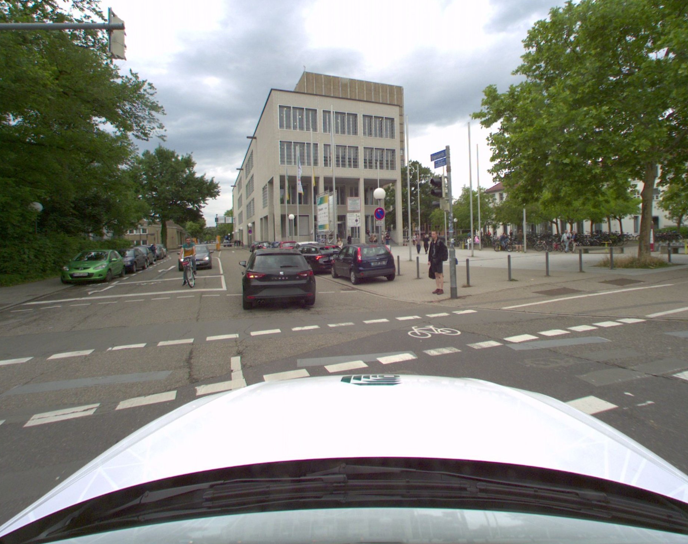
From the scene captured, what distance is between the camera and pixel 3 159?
59.0 ft

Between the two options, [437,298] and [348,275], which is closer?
[437,298]

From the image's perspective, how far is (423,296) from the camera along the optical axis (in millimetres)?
9817

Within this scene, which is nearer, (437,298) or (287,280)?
(287,280)

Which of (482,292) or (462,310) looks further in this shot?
(482,292)

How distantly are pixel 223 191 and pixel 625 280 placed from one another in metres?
72.5

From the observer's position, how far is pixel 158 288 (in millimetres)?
13744

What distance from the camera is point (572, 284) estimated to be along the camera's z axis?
1010cm

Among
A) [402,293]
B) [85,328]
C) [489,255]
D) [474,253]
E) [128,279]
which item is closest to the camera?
[85,328]

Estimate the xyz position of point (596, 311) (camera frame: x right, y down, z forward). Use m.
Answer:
(5.22, 0.80, 7.20)

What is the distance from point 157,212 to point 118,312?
5784 cm

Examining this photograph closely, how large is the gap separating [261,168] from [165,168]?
18388mm

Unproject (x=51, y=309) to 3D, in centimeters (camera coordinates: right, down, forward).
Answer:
(-780, 94, 1031)

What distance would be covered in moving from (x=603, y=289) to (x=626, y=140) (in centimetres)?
499

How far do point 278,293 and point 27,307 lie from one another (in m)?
8.21

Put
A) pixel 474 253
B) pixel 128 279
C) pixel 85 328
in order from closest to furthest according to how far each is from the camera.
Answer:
pixel 85 328, pixel 128 279, pixel 474 253

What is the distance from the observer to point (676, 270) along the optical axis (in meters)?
11.7

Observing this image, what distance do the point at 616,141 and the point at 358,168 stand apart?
37402 mm

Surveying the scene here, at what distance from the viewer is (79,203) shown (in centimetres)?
2628

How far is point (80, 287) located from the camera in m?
15.7

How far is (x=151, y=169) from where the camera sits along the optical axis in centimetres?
6063

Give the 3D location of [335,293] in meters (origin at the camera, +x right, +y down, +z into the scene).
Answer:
(-0.21, 0.63, 11.23)

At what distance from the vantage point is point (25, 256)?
55.5ft
